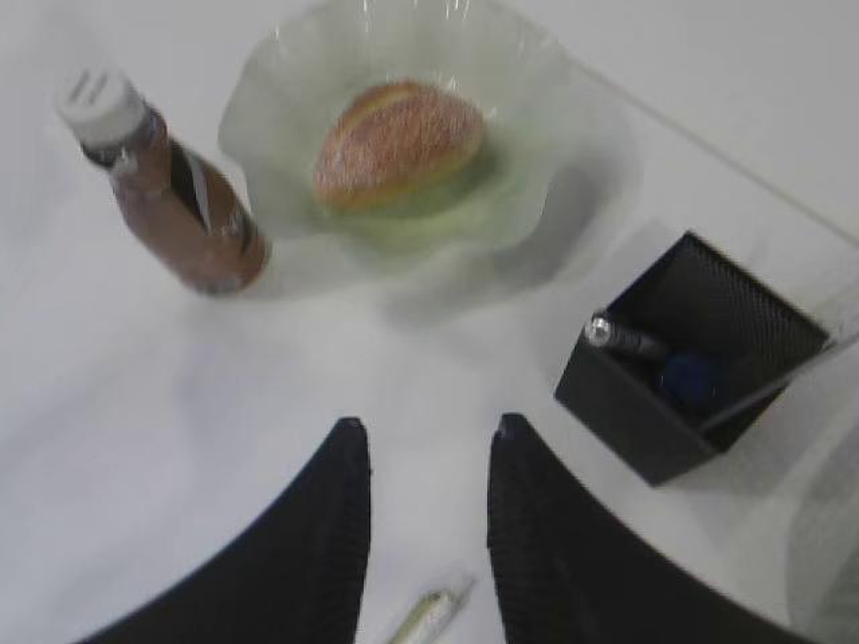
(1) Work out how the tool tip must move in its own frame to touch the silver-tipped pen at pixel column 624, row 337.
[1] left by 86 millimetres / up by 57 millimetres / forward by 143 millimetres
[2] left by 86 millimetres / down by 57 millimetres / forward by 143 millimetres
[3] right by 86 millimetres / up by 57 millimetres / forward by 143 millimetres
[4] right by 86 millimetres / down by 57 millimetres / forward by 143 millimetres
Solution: 4
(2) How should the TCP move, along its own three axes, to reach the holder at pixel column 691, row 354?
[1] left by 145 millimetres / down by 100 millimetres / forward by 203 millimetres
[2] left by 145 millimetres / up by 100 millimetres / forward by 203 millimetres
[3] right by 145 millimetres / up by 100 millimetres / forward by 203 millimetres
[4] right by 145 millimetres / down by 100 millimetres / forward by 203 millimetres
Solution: 4
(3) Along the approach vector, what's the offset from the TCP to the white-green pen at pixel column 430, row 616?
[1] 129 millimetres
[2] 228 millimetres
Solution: 1
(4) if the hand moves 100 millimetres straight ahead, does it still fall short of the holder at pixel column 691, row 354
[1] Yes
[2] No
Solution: 1
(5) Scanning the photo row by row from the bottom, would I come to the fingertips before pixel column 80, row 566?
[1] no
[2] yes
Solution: 1
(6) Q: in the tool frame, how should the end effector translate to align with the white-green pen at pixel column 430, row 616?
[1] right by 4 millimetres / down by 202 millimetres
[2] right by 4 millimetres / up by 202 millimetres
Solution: 1
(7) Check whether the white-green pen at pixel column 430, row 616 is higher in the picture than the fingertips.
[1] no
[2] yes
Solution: 1
